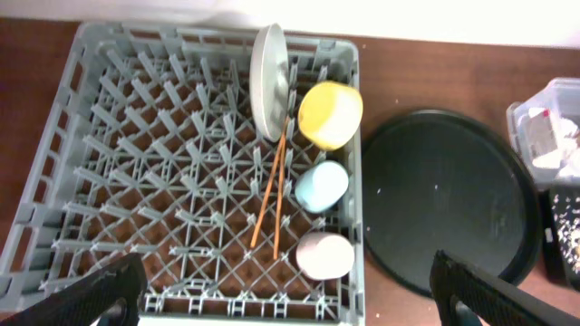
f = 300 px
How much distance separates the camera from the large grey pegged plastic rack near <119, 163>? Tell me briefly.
It's about 52.0 cm away.

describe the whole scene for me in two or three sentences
a grey pegged rack sits on a dark brown surface, with a white plate standing in it next to yellow, pale blue and pink cups and a pair of thin orange-brown sticks. to the right of the rack is a round black plate, with a clear container and a dark object by the right edge. blurry dark gripper fingers show at the bottom.

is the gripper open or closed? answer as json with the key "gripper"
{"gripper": "open"}

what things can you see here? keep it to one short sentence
a grey pegged rack, a white plate, three cups, two thin sticks, a round black plate and a clear container.

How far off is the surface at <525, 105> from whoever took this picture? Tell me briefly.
Close to 58.3 cm.

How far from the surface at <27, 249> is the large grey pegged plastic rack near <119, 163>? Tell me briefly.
Approximately 17.6 cm.

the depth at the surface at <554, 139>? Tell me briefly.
Roughly 51.8 cm from the viewpoint.

